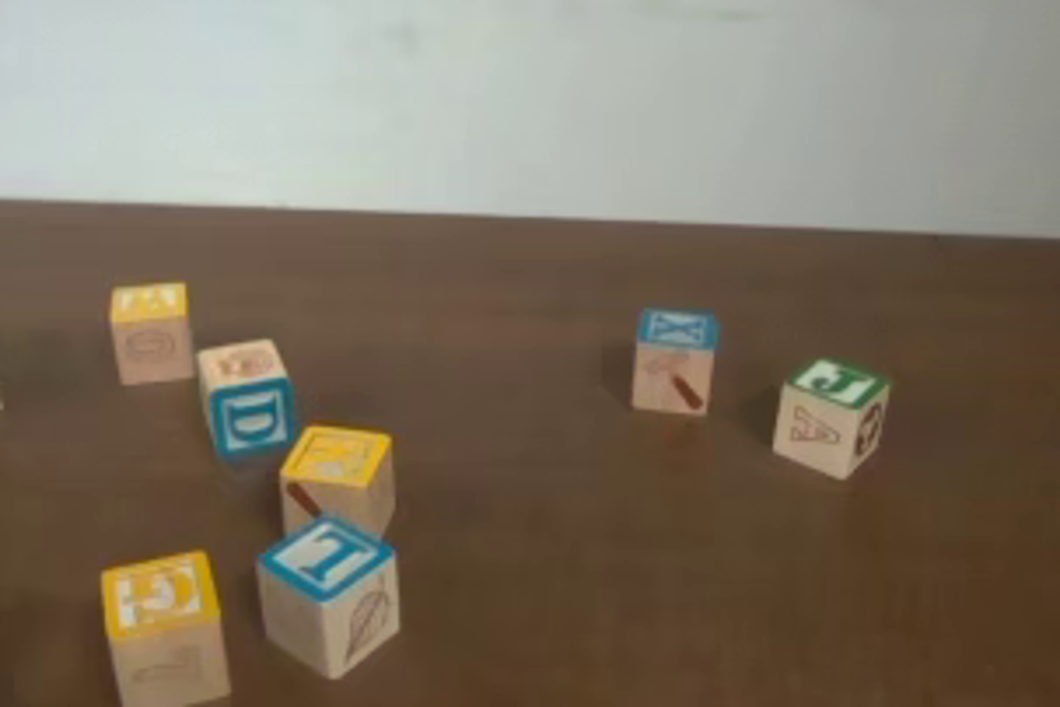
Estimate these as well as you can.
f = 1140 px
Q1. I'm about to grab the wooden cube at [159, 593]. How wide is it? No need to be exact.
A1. 3 centimeters

